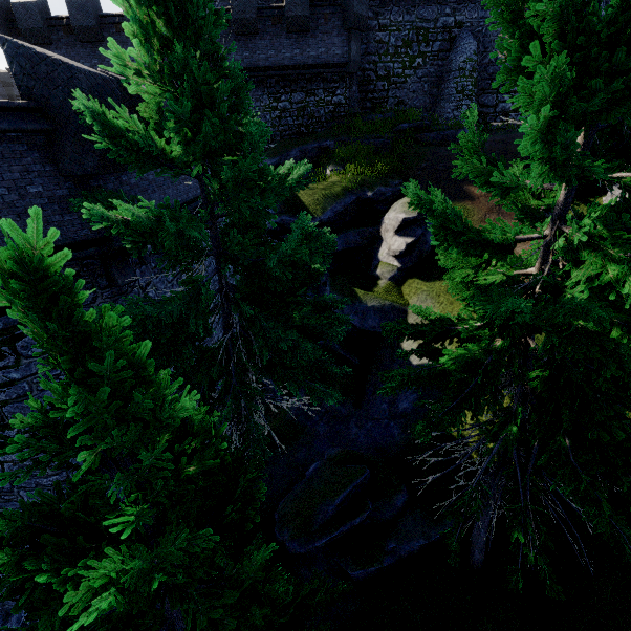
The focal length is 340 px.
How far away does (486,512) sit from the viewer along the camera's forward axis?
23.2 ft

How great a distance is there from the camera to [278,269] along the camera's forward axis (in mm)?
5843

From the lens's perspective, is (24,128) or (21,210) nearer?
(24,128)

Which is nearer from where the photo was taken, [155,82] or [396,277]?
[155,82]

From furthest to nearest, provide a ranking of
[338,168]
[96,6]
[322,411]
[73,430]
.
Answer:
[96,6] > [338,168] > [322,411] > [73,430]

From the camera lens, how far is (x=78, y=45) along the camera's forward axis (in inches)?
767

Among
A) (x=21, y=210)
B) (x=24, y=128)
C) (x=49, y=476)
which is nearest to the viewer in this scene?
(x=24, y=128)

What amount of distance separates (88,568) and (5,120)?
7.30 metres

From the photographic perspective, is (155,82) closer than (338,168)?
Yes

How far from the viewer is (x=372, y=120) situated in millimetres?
21120

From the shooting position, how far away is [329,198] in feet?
47.5

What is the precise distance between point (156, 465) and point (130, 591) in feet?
2.87

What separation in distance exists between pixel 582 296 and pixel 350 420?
8700mm

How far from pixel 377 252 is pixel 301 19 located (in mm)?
15197

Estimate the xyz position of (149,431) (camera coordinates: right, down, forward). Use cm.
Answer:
(-138, 96, 279)

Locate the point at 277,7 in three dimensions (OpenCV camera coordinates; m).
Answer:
(-2.18, -17.53, 18.86)

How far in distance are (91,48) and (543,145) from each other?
26.4m

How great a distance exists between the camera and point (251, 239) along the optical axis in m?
8.38

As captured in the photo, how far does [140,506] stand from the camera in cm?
313

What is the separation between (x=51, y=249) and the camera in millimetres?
2892

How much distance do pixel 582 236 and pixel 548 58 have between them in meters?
2.07

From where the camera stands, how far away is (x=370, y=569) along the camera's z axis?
7897 mm

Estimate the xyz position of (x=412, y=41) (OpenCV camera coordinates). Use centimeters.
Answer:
(649, -1837, 2219)
